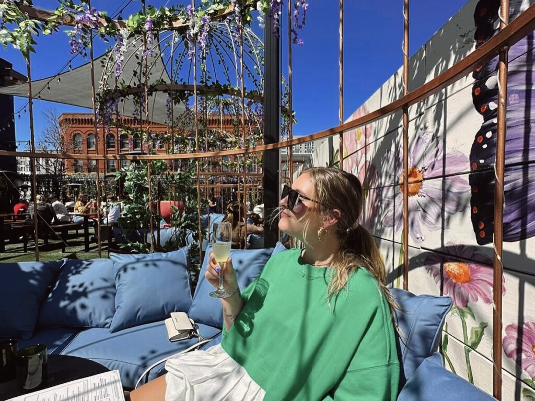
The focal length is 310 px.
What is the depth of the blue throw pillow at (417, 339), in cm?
113.0
